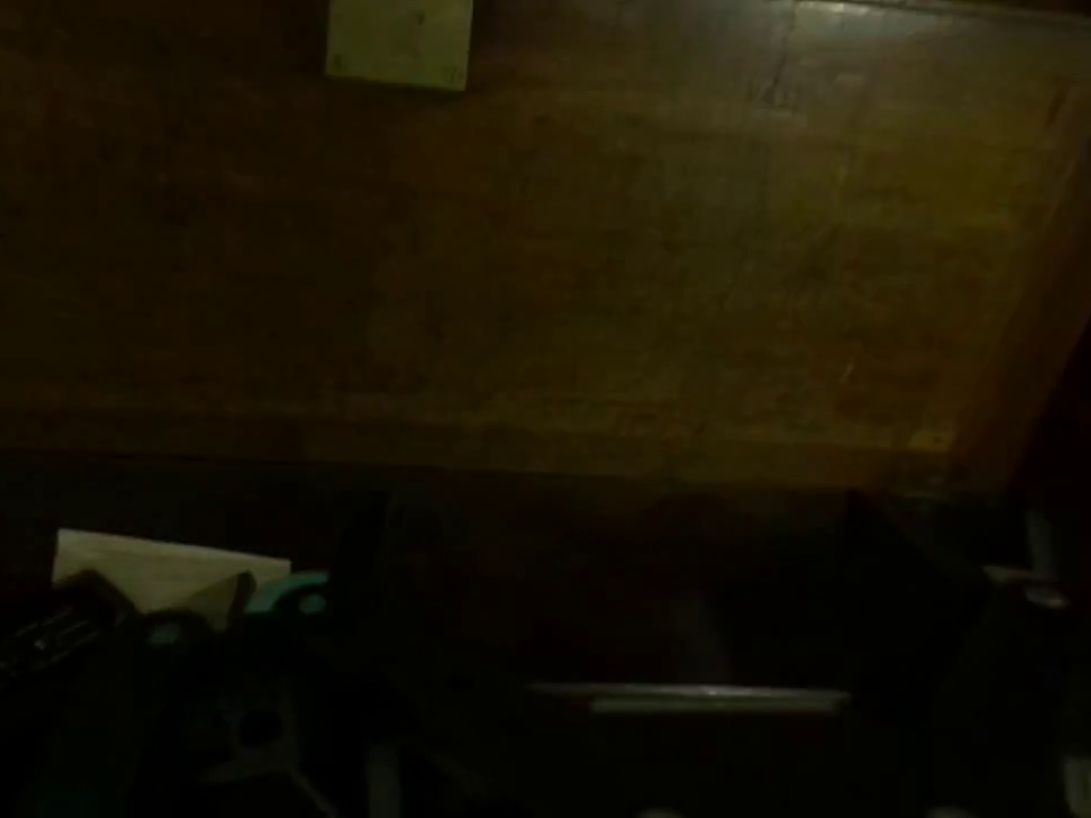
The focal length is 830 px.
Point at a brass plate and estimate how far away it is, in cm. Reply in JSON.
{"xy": [399, 43], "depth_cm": 47.1}
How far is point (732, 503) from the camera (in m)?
0.640
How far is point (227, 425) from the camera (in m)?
0.583
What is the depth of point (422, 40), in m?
0.471
